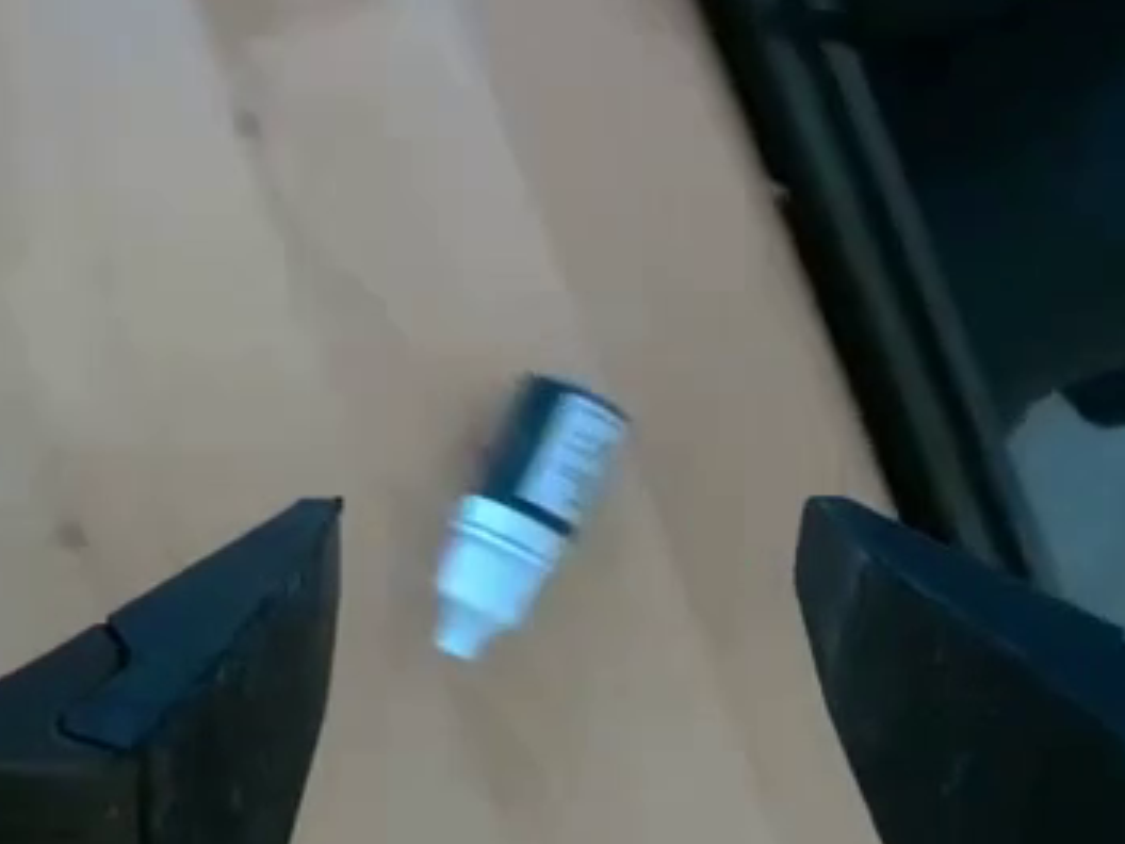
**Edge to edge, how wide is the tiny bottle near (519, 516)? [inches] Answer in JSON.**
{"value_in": 0.7}

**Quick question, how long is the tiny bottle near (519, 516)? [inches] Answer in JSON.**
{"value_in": 1.9}

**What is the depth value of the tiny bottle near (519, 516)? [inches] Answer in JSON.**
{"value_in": 6.6}

